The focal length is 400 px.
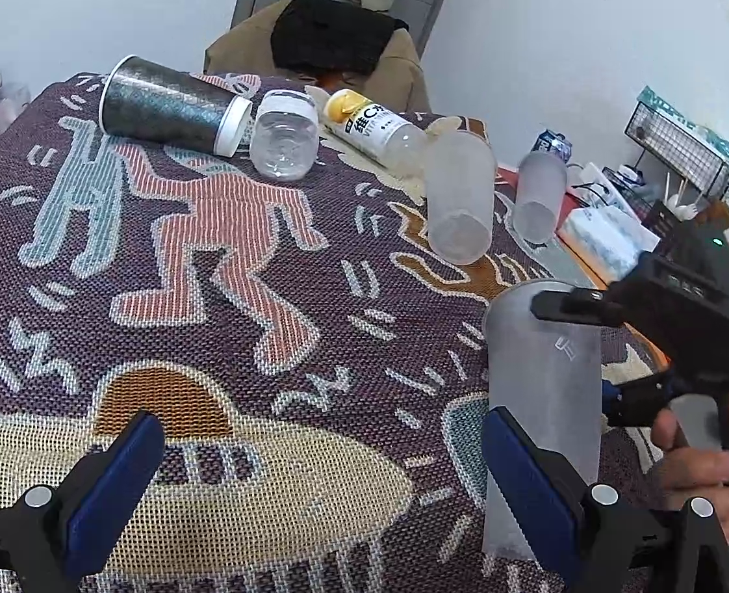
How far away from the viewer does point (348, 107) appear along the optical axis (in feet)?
1.461

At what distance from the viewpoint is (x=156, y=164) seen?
0.313 metres

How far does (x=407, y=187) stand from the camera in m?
0.442

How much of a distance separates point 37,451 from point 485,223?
1.151 ft

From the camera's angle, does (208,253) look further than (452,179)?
No

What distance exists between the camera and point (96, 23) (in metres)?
1.038

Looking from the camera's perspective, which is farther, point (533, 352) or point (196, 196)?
point (196, 196)

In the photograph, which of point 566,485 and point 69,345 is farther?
point 69,345

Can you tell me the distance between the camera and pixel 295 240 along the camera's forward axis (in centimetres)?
30.0

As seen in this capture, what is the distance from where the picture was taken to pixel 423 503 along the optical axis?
0.185 meters

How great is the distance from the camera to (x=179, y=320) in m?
0.210

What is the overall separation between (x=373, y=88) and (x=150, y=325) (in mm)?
866

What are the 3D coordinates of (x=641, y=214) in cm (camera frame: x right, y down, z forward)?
(61.0, -17.6, 70.7)

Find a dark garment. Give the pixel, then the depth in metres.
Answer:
(331, 36), 0.849 metres

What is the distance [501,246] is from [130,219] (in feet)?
1.197

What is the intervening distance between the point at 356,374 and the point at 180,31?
1673 mm

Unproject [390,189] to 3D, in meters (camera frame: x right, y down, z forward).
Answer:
(0.029, -0.115, 0.422)

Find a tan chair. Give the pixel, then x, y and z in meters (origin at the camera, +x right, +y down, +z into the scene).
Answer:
(411,73), at (0.124, -0.528, 0.847)

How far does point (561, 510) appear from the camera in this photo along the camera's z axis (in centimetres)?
7.0
